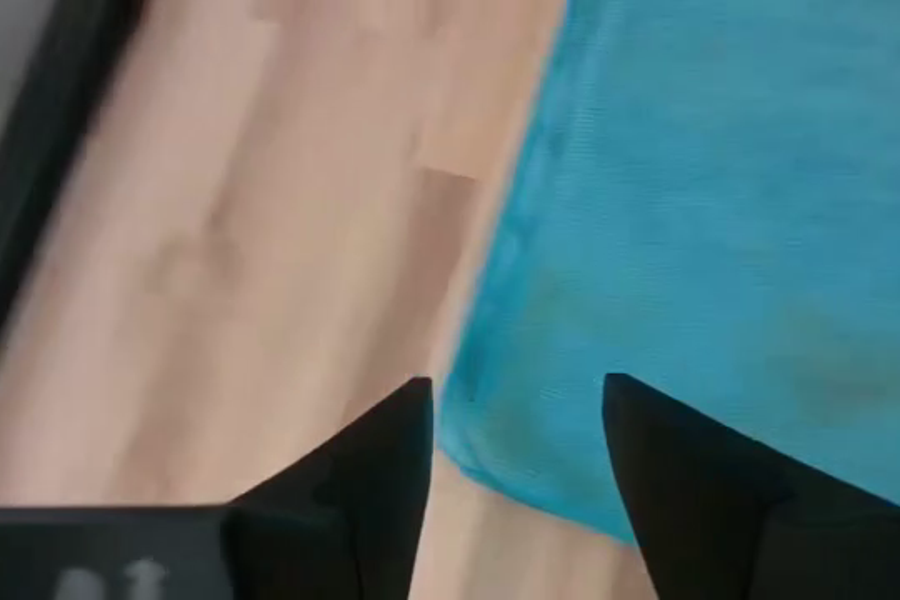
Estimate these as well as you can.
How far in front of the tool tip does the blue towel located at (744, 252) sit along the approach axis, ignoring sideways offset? 4.0 inches from the fingertips.
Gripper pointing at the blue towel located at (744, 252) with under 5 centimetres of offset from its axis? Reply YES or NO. NO
